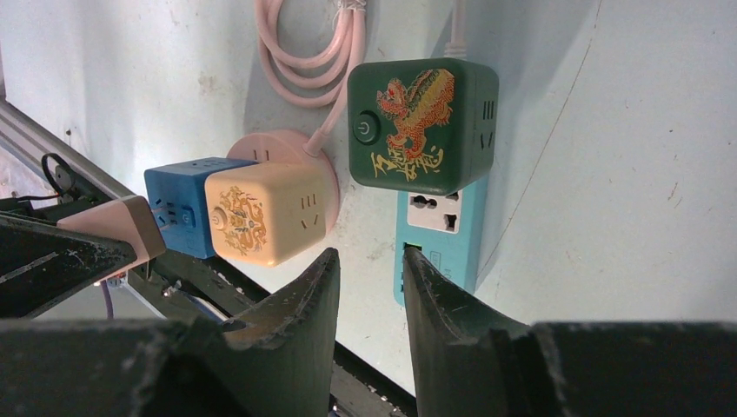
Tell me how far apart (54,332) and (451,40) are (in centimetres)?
23.2

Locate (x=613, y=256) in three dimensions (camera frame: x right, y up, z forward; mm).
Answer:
(140, -28, 215)

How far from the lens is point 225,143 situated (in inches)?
13.48

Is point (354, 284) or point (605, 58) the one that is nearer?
point (605, 58)

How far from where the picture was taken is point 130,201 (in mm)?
230

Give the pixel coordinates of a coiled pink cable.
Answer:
[304,52]

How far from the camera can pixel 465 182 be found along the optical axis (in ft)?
0.53

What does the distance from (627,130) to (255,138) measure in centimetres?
24.3

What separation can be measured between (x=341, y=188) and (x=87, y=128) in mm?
367

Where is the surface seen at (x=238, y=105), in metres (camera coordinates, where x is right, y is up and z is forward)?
(-0.115, 0.089, 0.322)

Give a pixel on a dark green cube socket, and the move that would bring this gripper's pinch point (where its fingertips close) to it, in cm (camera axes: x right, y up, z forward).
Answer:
(421,113), offset (2.1, 5.7, 0.4)

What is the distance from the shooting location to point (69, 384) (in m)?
0.03

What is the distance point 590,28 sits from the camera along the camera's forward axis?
19.2cm

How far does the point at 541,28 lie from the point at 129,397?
0.772 feet

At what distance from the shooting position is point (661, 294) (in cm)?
20.8

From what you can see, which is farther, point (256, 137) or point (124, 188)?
point (124, 188)

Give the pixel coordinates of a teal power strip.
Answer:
(439, 234)

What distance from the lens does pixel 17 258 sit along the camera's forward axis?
0.19 m

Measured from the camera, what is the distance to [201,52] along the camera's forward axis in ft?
1.07

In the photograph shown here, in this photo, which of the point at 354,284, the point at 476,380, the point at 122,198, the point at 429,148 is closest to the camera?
the point at 476,380
